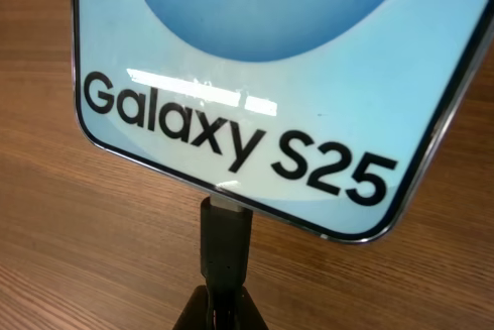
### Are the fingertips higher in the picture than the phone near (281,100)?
no

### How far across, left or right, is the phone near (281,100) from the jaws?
0.4 in right

